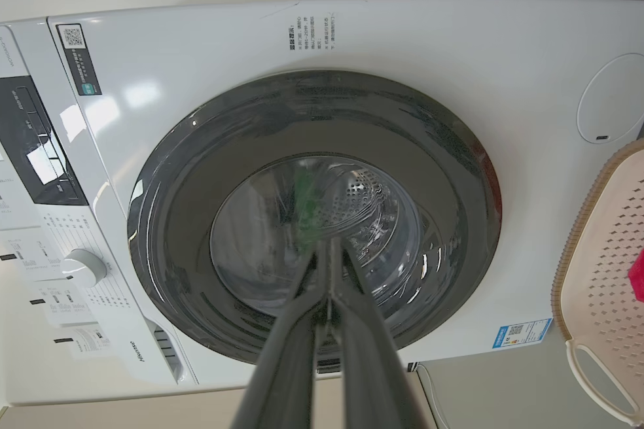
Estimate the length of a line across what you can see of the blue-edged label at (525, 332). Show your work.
Physical size: about 11.8 cm
Edge pixels: (496, 338), (547, 329)
Size in pixels = sqrt((547 - 496)^2 + (338 - 329)^2) = 52 px
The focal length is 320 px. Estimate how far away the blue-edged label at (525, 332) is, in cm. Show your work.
Depth = focal length * physical size / size in pixels = 320 * 11.8 / 52 = 72.6 cm
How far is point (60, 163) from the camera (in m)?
0.433
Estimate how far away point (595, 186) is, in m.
0.411
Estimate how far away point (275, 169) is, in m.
0.456
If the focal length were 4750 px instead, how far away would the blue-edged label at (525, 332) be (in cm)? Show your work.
Depth = focal length * physical size / size in pixels = 4750 * 11.8 / 52 = 1077.9 cm
